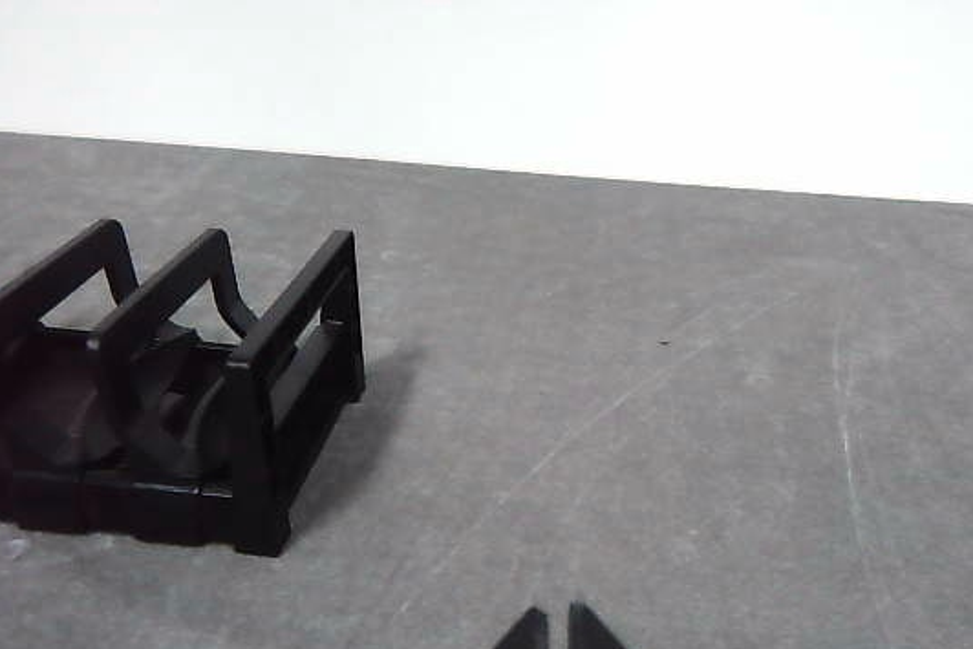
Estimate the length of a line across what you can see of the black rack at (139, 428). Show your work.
Real span ≈ 9.7 cm
Edge pixels: (147, 540), (160, 271)
Apparent span = √((160 - 147)² + (540 - 271)²) = 269 px
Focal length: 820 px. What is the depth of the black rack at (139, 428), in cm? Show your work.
Depth = focal length · real span / apparent span = 820 · 9.7 / 269 = 29.6 cm
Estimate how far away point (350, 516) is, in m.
0.315
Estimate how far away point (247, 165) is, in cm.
64.9
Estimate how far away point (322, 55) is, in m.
0.645
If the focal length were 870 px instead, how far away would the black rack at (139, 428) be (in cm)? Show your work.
Depth = focal length · real span / apparent span = 870 · 9.7 / 269 = 31.4 cm
